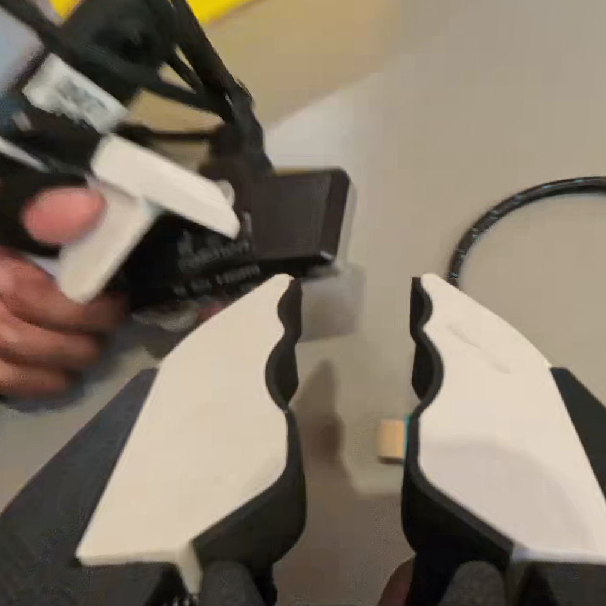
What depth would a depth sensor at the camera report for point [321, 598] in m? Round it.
0.17 metres or so.
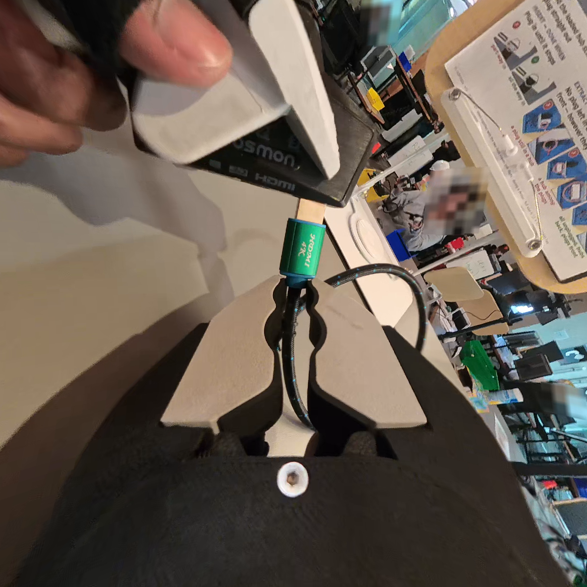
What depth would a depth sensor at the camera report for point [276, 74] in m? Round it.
0.08 metres or so.
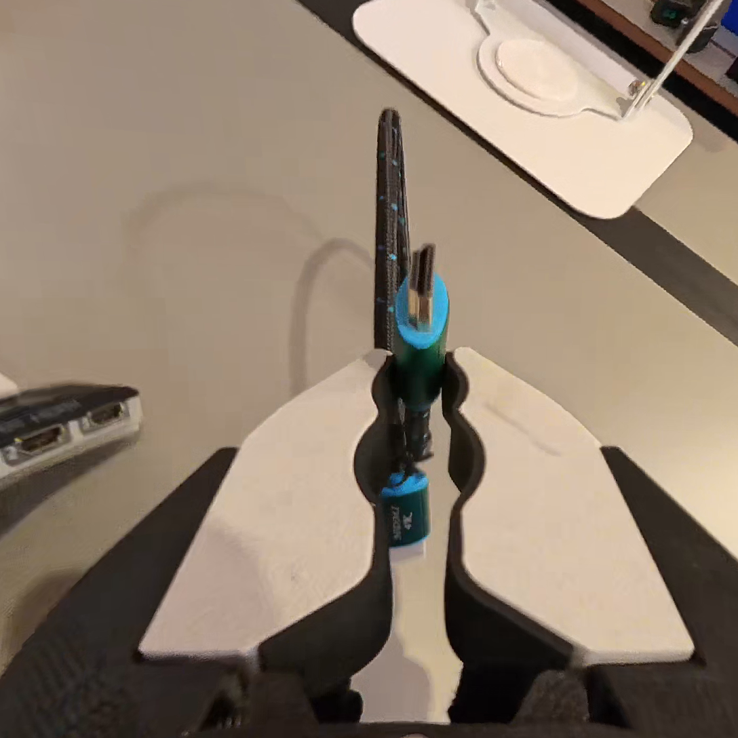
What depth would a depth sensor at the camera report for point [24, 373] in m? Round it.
0.23 metres or so.
